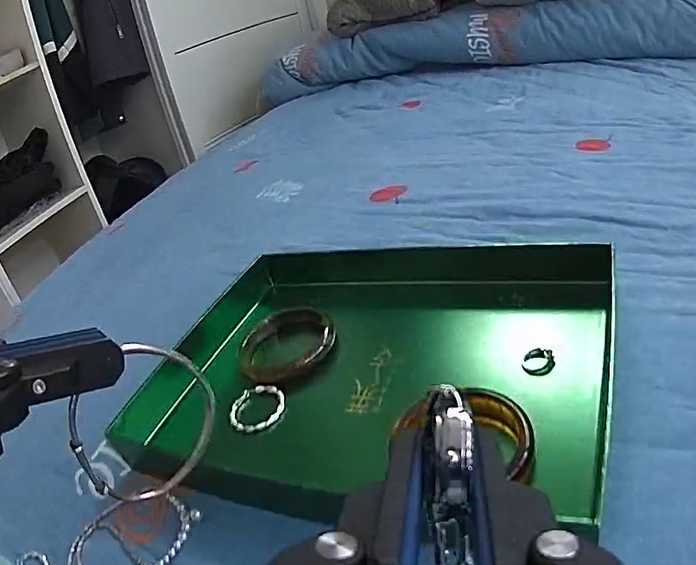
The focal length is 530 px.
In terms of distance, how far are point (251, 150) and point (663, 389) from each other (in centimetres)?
88.2

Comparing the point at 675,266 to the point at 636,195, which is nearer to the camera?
the point at 675,266

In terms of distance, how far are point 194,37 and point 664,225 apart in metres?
1.507

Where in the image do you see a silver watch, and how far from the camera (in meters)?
[454, 455], 0.105 meters

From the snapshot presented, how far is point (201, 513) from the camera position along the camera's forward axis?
282 millimetres

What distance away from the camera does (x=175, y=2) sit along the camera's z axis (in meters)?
1.402

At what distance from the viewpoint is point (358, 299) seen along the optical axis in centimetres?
42.1

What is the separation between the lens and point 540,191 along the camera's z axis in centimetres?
50.3

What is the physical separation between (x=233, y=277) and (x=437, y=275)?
22.6 cm

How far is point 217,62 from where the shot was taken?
5.168 feet

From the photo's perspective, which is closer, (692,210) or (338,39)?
(692,210)

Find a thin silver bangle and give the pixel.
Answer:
(209, 411)

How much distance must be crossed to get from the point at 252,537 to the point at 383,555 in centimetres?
21.8

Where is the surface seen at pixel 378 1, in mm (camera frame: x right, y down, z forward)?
(49, -687, 1169)

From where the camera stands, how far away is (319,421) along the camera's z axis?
1.046 feet

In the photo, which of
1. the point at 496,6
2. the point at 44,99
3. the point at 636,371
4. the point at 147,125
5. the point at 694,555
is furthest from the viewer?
the point at 147,125

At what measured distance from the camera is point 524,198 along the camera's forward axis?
49.5cm

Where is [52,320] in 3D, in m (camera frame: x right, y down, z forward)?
(-0.397, 0.045, 0.624)

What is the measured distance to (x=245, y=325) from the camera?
441 millimetres
